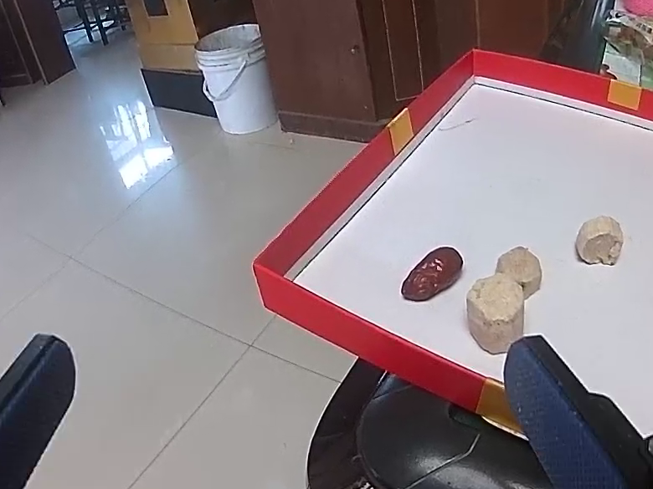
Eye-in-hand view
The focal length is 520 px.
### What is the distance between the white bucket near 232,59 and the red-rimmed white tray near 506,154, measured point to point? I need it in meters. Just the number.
1.663

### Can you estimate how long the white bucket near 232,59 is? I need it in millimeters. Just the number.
434

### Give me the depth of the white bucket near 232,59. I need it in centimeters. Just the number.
186.3

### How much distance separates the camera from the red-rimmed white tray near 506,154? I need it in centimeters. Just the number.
30.2

